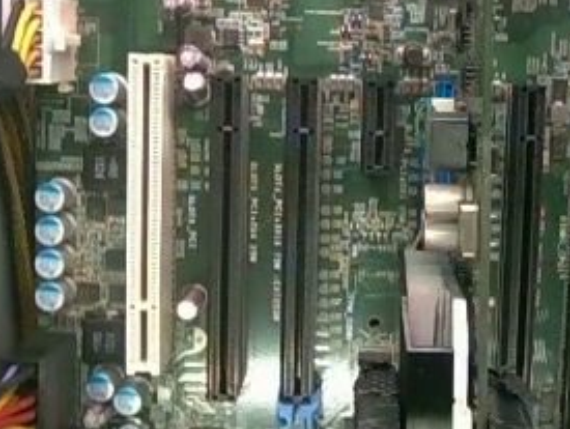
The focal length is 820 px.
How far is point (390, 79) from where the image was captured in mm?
224

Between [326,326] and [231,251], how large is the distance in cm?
3.4

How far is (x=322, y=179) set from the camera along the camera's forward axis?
231 millimetres

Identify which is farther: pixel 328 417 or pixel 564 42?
pixel 328 417

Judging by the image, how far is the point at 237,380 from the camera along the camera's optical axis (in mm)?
239

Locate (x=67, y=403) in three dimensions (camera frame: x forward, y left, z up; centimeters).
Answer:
(23.4, 5.7, -5.0)

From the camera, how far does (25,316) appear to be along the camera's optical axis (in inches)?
9.56

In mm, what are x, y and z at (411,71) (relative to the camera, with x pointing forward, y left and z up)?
(223, -35, 40)

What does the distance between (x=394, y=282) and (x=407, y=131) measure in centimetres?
4.3

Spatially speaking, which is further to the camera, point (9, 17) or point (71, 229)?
point (71, 229)

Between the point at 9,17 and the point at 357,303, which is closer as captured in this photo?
the point at 9,17

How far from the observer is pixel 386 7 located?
22.1 centimetres

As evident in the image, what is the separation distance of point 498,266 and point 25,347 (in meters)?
0.131

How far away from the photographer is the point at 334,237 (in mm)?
233

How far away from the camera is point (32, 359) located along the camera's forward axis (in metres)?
0.222

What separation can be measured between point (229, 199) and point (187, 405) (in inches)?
2.38

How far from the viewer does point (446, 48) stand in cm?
22.1

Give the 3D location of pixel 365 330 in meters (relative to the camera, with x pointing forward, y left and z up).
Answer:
(0.236, -0.024, -0.033)

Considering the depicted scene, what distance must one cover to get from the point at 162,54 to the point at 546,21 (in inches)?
4.12

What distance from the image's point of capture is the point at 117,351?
0.241 metres

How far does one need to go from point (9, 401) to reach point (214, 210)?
0.069 meters
